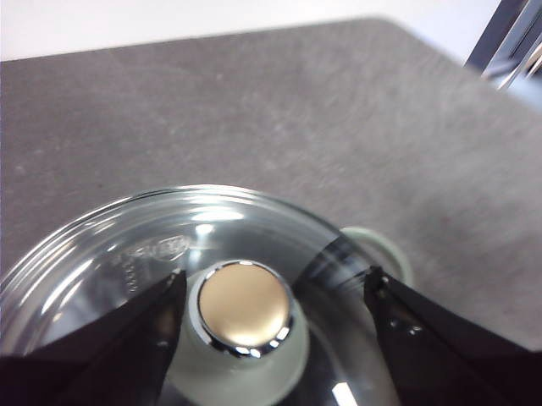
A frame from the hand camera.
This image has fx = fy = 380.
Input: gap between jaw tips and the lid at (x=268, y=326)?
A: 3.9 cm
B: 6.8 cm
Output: A: 3.9 cm
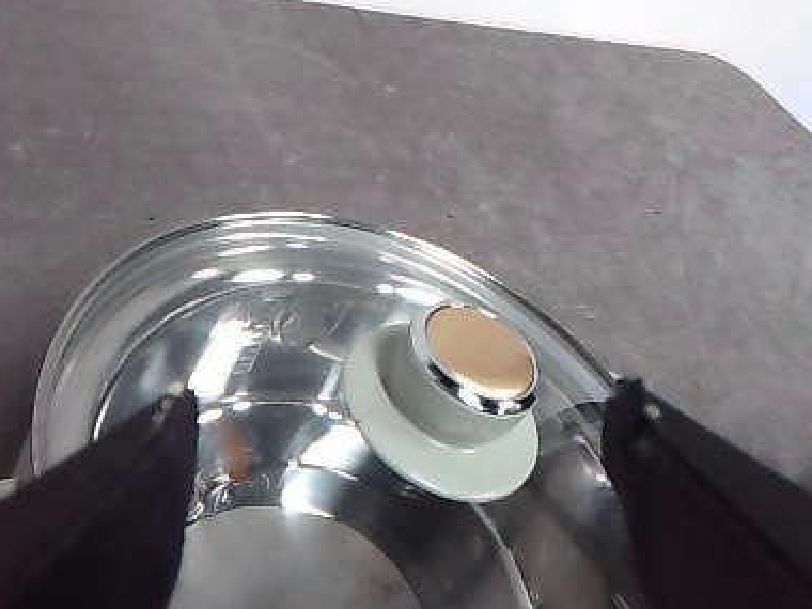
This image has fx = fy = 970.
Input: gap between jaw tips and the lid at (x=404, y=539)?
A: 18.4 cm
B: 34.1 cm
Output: B: 34.1 cm
